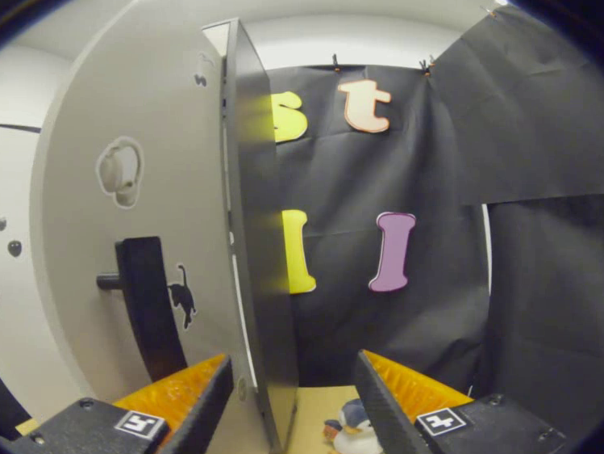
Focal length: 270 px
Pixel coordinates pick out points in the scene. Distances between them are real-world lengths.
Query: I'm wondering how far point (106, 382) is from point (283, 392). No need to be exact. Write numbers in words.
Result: seventeen inches
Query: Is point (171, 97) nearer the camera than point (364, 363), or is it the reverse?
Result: point (364, 363)
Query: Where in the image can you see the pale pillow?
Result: not in frame
